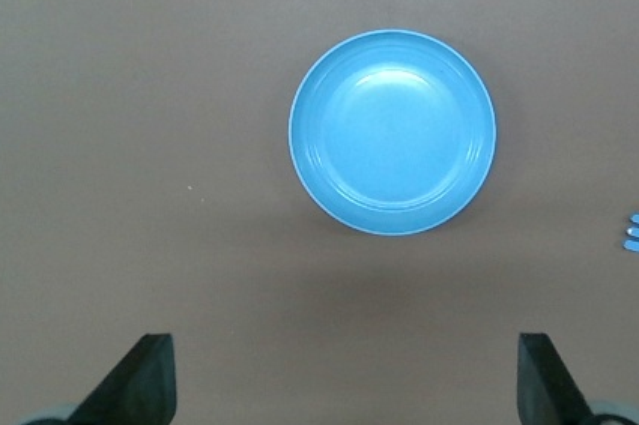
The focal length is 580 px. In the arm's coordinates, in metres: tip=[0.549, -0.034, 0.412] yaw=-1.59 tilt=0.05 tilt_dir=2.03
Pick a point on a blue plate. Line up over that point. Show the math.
Blue plate: pixel (391, 113)
Going straight down, the gripper lands at: (393, 143)
Gap right in the image ≈ -0.002 m
Gap up in the image ≈ 0.030 m
Image right, in the arm's axes = (cos(yaw), sin(yaw)) = (cos(-1.59), sin(-1.59)) = (-0.019, -1.000)
Image up, in the arm's axes = (-sin(yaw), cos(yaw)) = (1.000, -0.019)
Move = gap right · image right + gap up · image up = -0.002 · (-0.019, -1.000) + 0.030 · (1.000, -0.019) = (0.030, 0.001) m
Target = tip + move = (0.549, -0.034) + (0.030, 0.001) = (0.579, -0.033) m
Length of the move = √(0.030² + 0.001²) = 0.030 m
Lined up already (within 0.02 m)? 0.030 ≥ 0.02, so no
